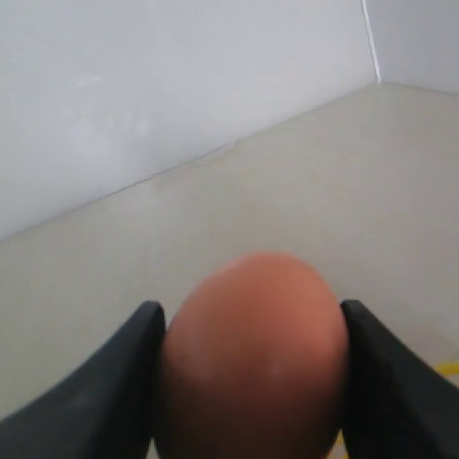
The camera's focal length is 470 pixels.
Robot, how far are your fingertips from the brown egg?
A) 7.3 centimeters
B) 4.7 centimeters
C) 3.1 centimeters
D) 2.0 centimeters
C
